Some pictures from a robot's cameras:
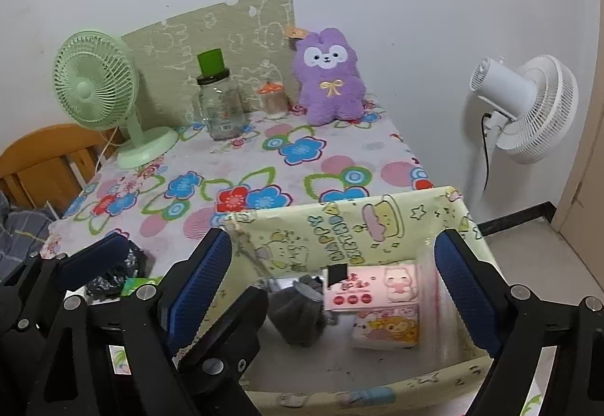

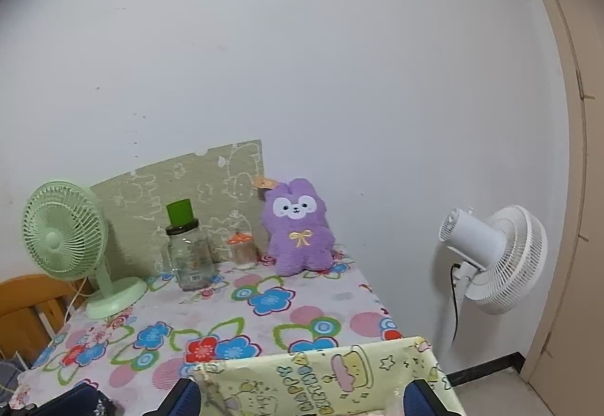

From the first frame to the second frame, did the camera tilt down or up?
up
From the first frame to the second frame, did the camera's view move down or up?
up
